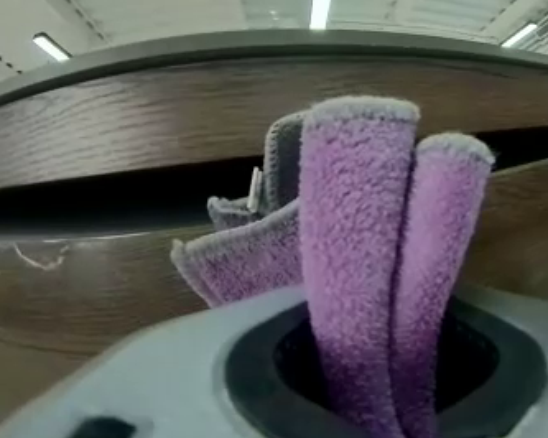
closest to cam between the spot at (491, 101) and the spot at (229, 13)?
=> The spot at (491, 101)
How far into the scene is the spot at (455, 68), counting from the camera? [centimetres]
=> Approximately 10 cm
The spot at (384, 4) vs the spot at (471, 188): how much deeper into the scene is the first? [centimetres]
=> Approximately 201 cm
